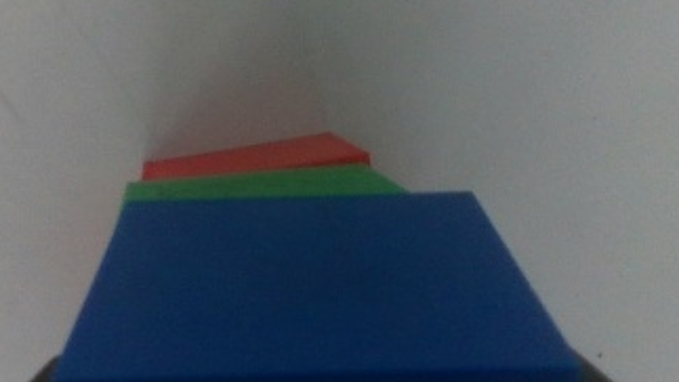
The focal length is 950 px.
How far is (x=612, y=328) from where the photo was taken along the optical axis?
0.870ft

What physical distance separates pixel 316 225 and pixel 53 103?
0.121 m

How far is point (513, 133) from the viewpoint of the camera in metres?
0.253

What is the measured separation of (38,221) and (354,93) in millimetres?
87

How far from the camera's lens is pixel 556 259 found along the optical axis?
26.0 centimetres

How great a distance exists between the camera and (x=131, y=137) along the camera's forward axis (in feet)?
0.784

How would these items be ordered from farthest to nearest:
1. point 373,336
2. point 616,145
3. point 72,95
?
point 616,145 > point 72,95 > point 373,336

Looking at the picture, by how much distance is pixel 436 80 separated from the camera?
0.248 meters

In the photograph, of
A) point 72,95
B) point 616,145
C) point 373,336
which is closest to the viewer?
point 373,336

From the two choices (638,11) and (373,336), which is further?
(638,11)

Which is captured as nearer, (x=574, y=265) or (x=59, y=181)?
(x=59, y=181)

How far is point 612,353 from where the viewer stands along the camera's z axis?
0.873 ft

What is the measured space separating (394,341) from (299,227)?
40 mm

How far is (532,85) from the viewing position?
0.825 ft

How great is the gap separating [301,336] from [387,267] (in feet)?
0.078

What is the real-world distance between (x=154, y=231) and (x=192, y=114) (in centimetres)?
10.6

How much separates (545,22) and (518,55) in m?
0.011

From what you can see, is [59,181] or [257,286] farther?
[59,181]

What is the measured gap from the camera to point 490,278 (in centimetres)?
12.2

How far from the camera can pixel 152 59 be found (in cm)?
23.7

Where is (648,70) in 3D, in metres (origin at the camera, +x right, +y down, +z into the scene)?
(0.081, -0.032, 0.255)

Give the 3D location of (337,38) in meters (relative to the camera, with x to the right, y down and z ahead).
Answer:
(-0.001, -0.039, 0.243)

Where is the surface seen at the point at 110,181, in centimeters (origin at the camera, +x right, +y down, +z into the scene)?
(-5.9, -0.2, 24.0)
